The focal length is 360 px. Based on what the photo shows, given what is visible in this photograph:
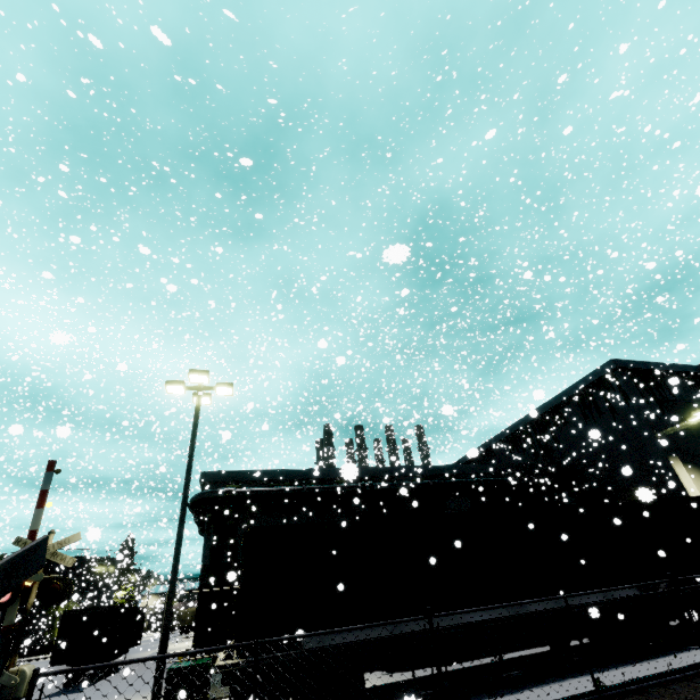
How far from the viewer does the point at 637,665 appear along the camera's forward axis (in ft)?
30.7

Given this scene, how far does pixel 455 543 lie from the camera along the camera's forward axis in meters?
9.66

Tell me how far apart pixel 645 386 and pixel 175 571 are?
113ft

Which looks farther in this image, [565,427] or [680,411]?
[565,427]

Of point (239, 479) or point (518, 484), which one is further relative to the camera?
point (518, 484)

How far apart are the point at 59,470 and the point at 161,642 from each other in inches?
280

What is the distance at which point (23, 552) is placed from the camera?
62.4 inches

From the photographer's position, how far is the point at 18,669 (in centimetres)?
992

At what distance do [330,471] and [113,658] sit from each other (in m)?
18.2

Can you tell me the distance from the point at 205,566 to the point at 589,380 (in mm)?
31867

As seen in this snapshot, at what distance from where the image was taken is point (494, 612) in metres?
9.42

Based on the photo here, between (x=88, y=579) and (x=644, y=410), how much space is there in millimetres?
76835

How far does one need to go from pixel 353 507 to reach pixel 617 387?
22639mm

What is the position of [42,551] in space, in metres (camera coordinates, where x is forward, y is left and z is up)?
(1.74, 1.47, -0.96)

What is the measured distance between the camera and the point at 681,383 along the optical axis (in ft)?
100

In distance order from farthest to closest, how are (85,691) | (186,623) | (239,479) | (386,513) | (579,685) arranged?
(186,623)
(386,513)
(239,479)
(85,691)
(579,685)

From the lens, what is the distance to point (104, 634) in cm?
1990

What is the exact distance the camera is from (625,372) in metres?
28.6

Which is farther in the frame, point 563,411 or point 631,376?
point 563,411

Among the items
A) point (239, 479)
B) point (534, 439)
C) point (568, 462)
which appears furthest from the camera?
point (534, 439)

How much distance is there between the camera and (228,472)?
2571 cm

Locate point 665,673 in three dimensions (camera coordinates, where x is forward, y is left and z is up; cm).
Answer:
(779, -691, -710)

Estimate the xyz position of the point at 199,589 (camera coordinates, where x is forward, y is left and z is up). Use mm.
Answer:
(22000, 9120, -14529)
